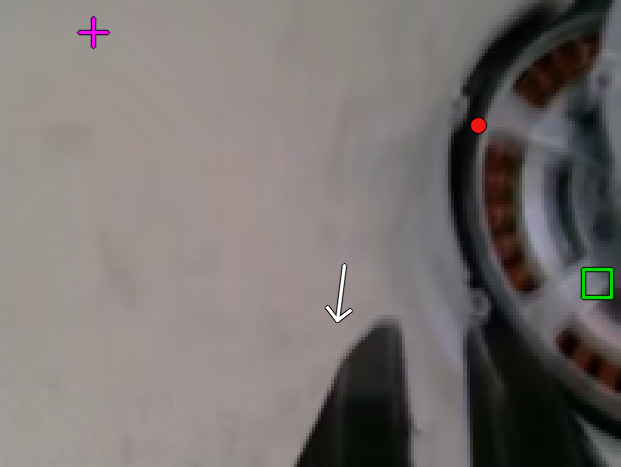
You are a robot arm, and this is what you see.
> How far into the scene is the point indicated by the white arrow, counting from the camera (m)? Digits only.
0.144
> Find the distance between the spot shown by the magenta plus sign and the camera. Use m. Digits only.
0.153
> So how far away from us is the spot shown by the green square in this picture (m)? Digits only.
0.119
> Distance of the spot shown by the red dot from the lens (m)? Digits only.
0.132
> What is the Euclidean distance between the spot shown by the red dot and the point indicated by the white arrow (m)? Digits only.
0.046
